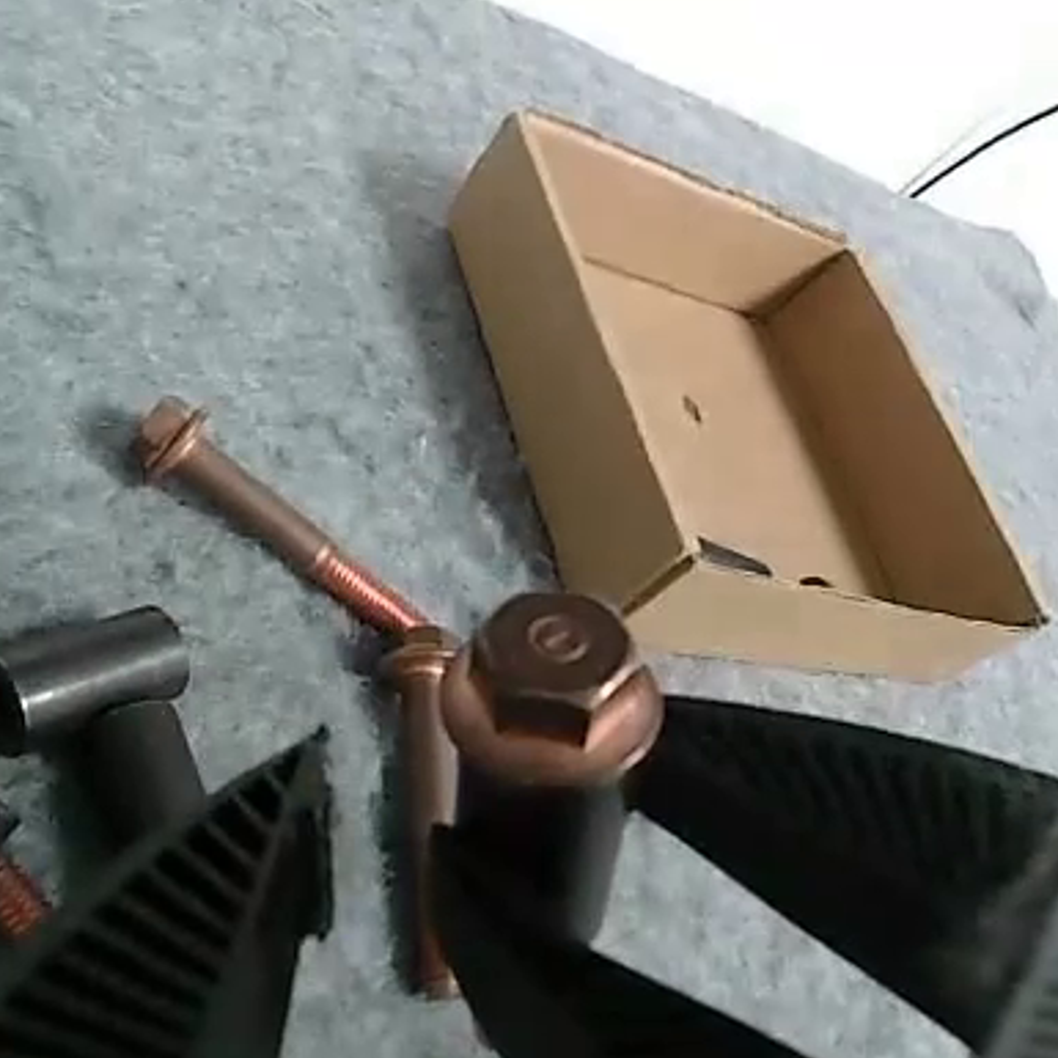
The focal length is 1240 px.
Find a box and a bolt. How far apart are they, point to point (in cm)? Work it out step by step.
Box: at (748, 468), depth ≈ 38.6 cm
Bolt: at (174, 443), depth ≈ 24.4 cm
Difference across the image ≈ 15.3 cm
Depth difference = 38.6 - 24.4 = 14.2 cm
Distance = sqrt(difference across the image^2 + depth difference^2) = sqrt(15.3^2 + 14.2^2) = 20.9 cm
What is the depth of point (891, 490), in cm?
40.2
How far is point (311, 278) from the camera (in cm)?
32.2
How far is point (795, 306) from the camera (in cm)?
44.0
